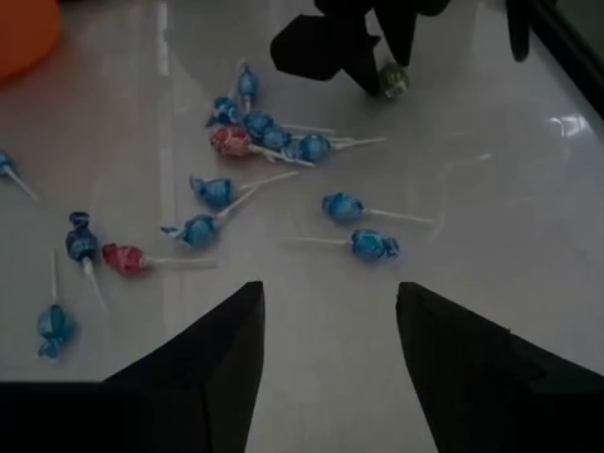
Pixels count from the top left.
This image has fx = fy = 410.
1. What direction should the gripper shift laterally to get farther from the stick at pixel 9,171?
right
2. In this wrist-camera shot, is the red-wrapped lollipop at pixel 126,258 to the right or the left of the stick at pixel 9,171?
right
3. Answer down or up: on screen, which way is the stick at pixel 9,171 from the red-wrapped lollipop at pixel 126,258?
up
